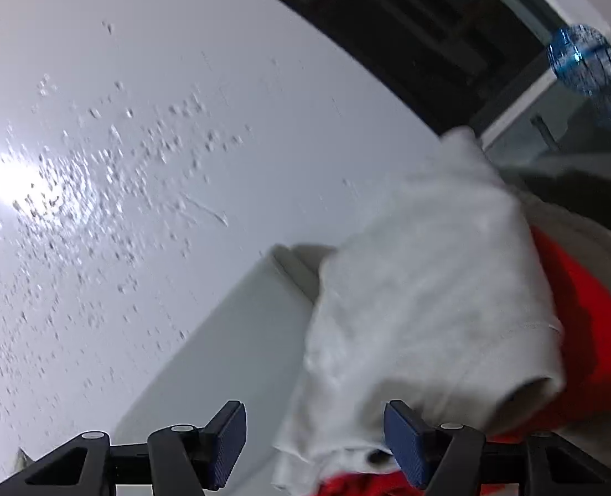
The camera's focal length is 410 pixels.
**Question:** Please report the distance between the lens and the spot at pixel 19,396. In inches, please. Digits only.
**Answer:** 34.6

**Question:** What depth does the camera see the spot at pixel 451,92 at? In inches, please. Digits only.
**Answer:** 32.4

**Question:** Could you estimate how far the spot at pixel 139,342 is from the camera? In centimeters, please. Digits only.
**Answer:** 82.8

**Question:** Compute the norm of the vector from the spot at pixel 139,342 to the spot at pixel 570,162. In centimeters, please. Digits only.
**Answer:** 87.4

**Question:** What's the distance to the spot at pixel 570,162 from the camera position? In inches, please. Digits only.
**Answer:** 18.5

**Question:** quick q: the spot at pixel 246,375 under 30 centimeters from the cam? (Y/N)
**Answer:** N

